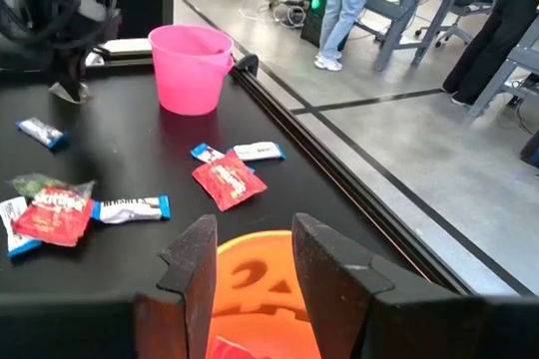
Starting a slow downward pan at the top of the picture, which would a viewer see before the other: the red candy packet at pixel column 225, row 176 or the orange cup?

the red candy packet

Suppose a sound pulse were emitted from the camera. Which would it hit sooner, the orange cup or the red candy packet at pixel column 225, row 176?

the orange cup

